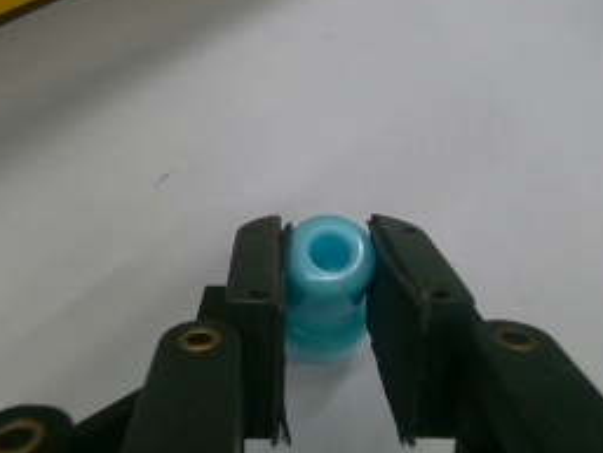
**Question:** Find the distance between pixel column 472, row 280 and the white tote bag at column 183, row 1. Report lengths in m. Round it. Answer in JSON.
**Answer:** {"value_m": null}

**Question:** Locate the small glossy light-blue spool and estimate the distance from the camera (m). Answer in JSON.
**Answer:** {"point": [329, 289], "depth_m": 0.09}

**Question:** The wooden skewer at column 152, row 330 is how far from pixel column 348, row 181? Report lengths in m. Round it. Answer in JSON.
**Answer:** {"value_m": null}

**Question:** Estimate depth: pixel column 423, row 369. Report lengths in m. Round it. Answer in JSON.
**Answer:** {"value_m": 0.08}

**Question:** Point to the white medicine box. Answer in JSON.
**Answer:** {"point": null}

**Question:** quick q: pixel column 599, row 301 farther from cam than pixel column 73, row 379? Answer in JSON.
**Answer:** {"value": true}

